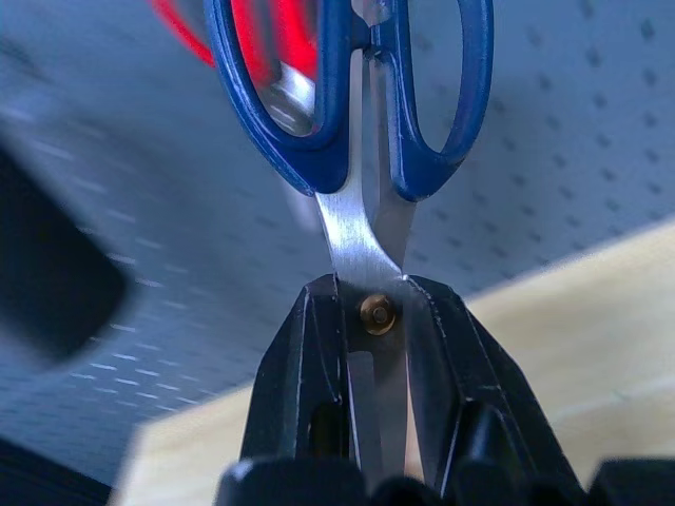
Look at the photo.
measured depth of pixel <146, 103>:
0.212 m
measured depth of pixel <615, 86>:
0.213 m
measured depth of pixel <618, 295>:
0.286 m
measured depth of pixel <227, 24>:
0.084 m
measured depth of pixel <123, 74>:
0.203 m
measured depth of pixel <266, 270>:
0.284 m
